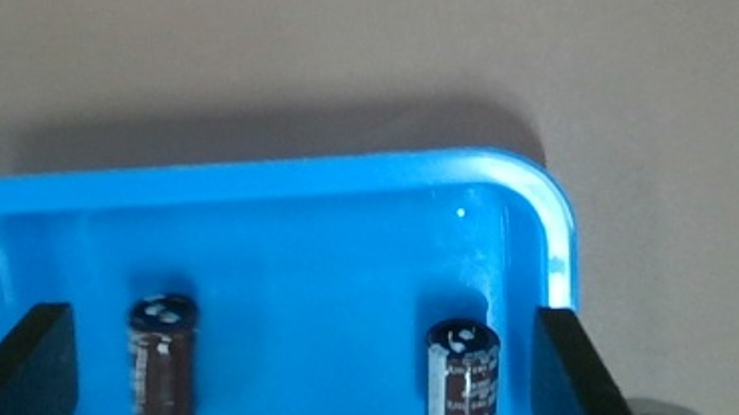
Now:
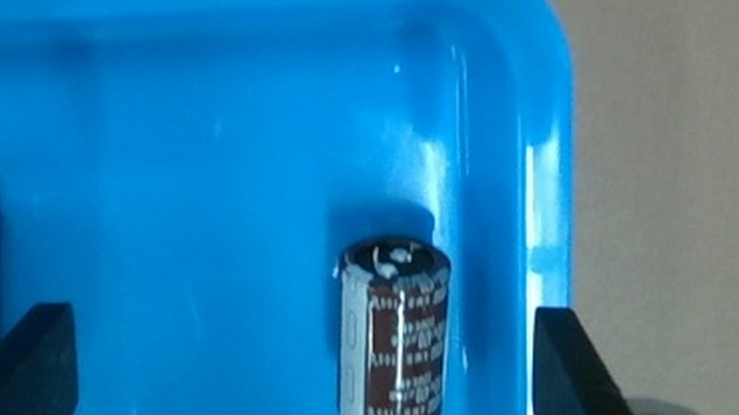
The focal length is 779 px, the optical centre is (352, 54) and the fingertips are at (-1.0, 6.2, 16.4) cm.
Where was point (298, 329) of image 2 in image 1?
[397, 380]
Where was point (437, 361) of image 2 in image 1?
[492, 406]
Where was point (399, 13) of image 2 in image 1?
[462, 186]
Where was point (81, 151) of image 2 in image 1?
[253, 267]
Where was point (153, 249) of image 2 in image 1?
[300, 329]
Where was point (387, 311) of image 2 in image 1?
[458, 376]
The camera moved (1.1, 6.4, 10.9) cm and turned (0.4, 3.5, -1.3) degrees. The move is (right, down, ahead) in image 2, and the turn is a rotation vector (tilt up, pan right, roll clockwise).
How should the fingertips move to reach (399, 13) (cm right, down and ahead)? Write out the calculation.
Same point in image 1: (462, 186)
Lens distortion: small
Without the rotation = (462, 186) rotated by (-0.4, -3.5, 1.3) degrees = (411, 193)
Disparity in y = 193 - 13 = 180 px
Pixels from centre = 193 - 54 = 139 px
Depth = (focal length * move down - pixels from centre * move ahead) / disparity = (779 * 6.4 - 139 * 10.9) / 180 = (4985.6 - 1515.1) / 180 = 3470.5 / 180 = 19.3 cm
Right of the camera = (x - centre x) * depth / focal length = (399 - 352) * 19.3 / 779 = 1.2 cm
Down from the camera = (y - centre y) * depth / focal length = (13 - 54) * 19.3 / 779 = -1.0 cm
Offset = (right, down, depth) - fingertips = (1.2, -1.0, 19.3) - (-1.0, 6.2, 16.4) = (2.2, -7.2, 2.9) cm
Would closing now pinch that exact spot? no
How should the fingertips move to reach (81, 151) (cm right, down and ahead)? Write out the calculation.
Same point in image 1: (253, 267)
Lens distortion: small
Without the rotation = (253, 267) rotated by (-0.4, -3.5, 1.3) degrees = (199, 272)
Disparity in y = 272 - 151 = 121 px
Pixels from centre = 272 - 54 = 218 px
Depth = (focal length * move down - pixels from centre * move ahead) / disparity = (779 * 6.4 - 218 * 10.9) / 121 = (4985.6 - 2376.2) / 121 = 2609.4 / 121 = 21.6 cm
Right of the camera = (x - centre x) * depth / focal length = (81 - 352) * 21.6 / 779 = -7.5 cm
Down from the camera = (y - centre y) * depth / focal length = (151 - 54) * 21.6 / 779 = 2.7 cm
Offset = (right, down, depth) - fingertips = (-7.5, 2.7, 21.6) - (-1.0, 6.2, 16.4) = (-6.5, -3.5, 5.2) cm
Would closing now pinch that exact spot? no
